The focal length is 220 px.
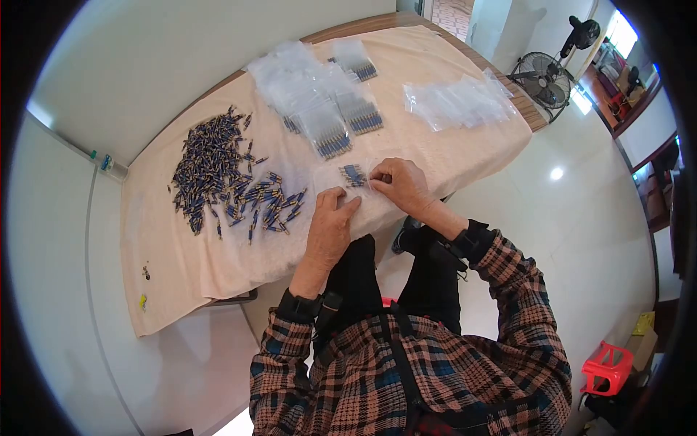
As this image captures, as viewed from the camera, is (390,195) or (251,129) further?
(251,129)

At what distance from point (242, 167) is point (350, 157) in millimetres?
244

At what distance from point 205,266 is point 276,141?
313mm

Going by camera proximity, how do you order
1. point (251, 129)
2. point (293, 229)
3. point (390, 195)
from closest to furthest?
point (390, 195) → point (293, 229) → point (251, 129)

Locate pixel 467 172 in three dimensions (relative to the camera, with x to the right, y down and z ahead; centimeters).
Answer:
(24.0, -10.1, 39.8)

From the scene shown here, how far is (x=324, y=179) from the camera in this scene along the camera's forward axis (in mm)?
415

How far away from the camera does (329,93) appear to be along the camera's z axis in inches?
16.45

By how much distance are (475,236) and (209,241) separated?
51.0 centimetres

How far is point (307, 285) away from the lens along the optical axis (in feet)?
1.11

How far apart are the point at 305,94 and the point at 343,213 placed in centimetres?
27.3

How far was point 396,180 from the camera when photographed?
0.34m

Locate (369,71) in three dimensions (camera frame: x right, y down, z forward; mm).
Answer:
(52, -381, 470)

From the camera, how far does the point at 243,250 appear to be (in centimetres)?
40.5

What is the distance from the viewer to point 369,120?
0.43 metres

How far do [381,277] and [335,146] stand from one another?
0.83 m

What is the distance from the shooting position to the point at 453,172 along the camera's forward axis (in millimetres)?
390

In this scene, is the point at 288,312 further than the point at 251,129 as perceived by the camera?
No

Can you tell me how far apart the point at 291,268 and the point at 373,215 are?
0.18 meters

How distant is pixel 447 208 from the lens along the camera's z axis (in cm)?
32.7

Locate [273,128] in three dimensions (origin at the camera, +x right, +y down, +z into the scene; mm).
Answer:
(-177, -220, 469)

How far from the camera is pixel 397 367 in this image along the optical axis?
0.726 ft

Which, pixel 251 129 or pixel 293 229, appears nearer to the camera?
pixel 293 229

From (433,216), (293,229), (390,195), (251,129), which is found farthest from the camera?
(251,129)
